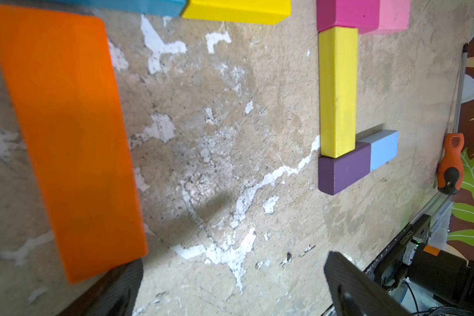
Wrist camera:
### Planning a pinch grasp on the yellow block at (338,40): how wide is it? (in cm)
3.1 cm

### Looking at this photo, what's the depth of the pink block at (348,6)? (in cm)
13.4 cm

